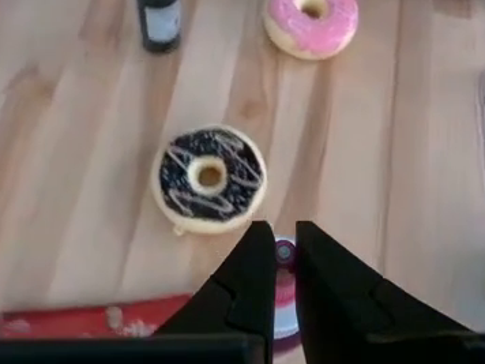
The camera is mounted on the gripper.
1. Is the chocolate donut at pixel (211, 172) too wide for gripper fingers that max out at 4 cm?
Yes.
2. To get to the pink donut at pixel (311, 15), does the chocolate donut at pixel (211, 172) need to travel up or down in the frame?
up
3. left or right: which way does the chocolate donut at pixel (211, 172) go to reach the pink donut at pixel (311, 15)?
right
